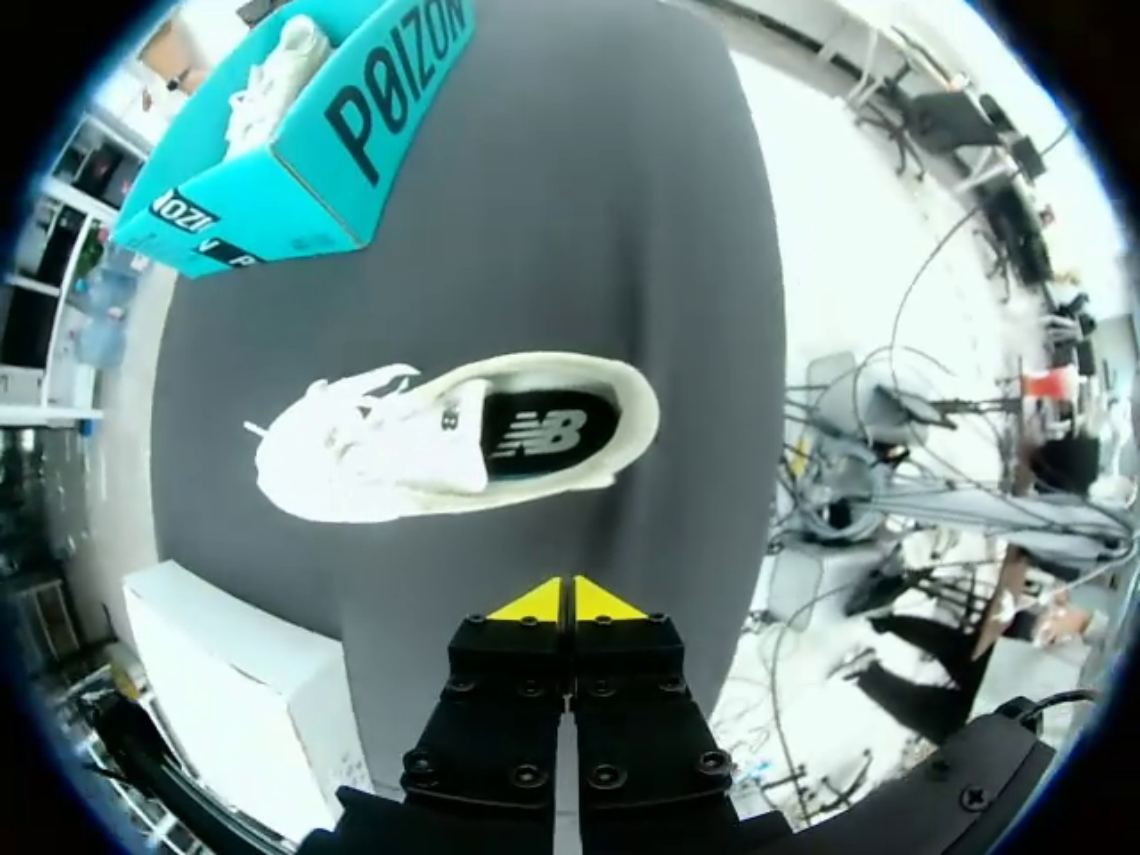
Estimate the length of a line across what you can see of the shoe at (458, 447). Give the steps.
Real size ≈ 7.2 cm
Endpoints: (449, 370), (466, 512)
Apparent size = √((466 - 449)² + (512 - 370)²) = 143 px
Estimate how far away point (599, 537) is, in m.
0.28
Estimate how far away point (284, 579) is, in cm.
25.7
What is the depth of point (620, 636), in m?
0.08
